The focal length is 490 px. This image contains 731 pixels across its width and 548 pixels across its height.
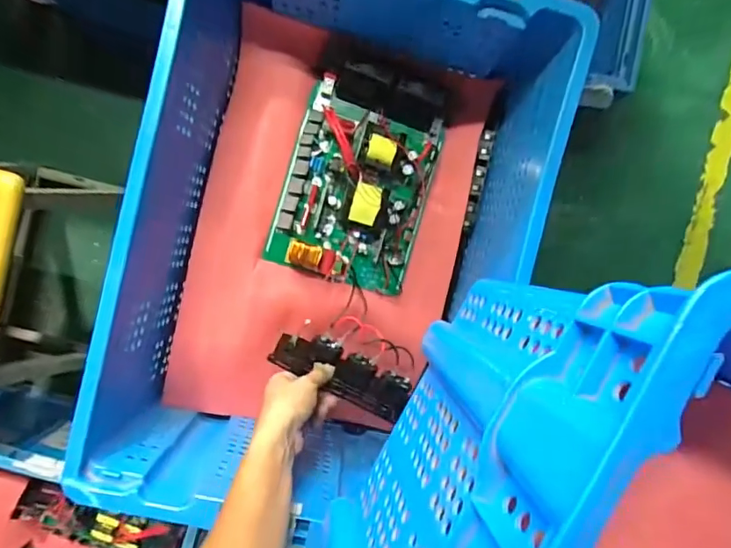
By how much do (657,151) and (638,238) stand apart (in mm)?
189

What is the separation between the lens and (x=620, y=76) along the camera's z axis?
84.4 centimetres

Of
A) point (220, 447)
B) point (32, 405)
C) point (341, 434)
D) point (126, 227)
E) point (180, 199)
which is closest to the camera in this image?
point (126, 227)

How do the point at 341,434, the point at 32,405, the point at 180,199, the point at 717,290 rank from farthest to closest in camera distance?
the point at 32,405 > the point at 341,434 > the point at 180,199 > the point at 717,290

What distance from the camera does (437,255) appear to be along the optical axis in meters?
0.66

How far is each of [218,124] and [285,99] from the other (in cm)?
8.9

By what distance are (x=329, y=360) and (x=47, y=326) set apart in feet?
2.57

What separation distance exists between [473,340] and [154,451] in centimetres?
38.0

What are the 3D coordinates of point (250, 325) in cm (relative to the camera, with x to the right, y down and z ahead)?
(-14.9, 6.6, 63.1)

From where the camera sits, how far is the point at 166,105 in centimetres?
46.6

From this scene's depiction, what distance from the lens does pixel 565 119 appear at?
47.4 cm

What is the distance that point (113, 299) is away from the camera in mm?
463

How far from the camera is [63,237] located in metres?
1.06

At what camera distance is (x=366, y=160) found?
613 mm

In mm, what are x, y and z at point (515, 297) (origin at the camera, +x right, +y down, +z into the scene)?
(116, 18, 379)

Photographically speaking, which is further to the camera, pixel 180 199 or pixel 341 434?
pixel 341 434

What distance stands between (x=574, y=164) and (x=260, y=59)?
0.77 meters

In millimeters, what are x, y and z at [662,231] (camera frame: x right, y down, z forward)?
(657, -95, 1090)

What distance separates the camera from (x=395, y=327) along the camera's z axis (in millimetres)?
655

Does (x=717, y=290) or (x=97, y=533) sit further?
(x=97, y=533)

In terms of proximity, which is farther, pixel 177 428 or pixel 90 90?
pixel 90 90

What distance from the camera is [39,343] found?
1031mm

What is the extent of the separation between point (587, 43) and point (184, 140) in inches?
16.38
